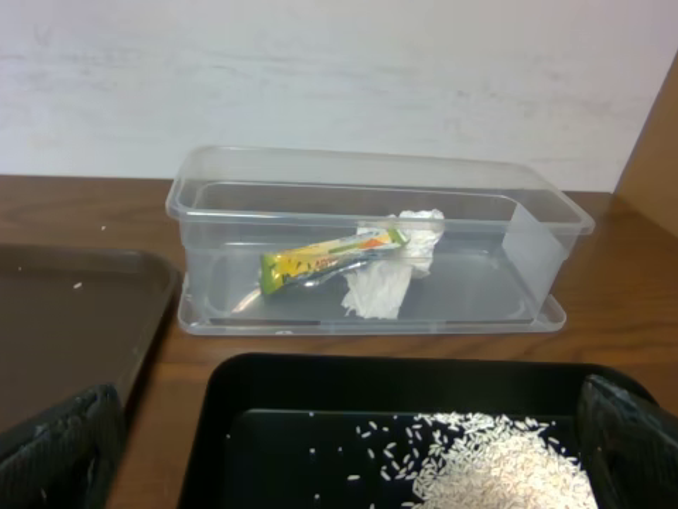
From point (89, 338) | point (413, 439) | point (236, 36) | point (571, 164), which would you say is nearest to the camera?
point (413, 439)

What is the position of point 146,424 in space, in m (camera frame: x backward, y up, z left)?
(-0.280, -0.105, 0.118)

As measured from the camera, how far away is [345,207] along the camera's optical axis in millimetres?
438

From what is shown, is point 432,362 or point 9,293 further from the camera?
point 9,293

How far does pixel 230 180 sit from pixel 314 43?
222mm

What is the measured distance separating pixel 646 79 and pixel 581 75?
0.322 ft

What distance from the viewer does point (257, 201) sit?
41.3 centimetres

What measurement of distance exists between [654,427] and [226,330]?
31.5 cm

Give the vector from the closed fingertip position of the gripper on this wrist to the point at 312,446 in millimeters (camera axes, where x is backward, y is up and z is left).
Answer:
(-182, -81, 16)

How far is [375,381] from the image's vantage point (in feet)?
0.967

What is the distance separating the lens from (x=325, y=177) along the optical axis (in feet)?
1.421

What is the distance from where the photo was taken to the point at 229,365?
274 mm

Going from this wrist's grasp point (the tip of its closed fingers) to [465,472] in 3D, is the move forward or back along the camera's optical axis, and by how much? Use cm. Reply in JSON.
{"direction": "forward", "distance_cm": 17.6}

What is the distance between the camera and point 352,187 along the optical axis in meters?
0.436

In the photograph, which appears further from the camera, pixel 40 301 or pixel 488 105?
pixel 488 105

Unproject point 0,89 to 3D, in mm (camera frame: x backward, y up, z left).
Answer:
(-506, 184, 378)

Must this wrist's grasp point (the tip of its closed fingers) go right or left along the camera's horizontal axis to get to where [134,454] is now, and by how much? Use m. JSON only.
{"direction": "left", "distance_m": 0.118}

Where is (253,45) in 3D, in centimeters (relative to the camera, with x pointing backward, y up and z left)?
(-51.7, 23.7, 9.7)

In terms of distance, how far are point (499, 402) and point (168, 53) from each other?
0.485 metres

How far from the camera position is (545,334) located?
0.394m

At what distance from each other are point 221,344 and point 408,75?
0.397m

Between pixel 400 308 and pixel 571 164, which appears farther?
pixel 571 164

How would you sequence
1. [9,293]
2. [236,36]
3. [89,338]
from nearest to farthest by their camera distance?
[89,338], [9,293], [236,36]

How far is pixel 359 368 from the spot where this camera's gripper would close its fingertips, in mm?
200

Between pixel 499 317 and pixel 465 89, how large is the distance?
0.323 metres

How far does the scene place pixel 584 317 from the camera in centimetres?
42.0

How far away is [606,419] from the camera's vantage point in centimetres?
8.4
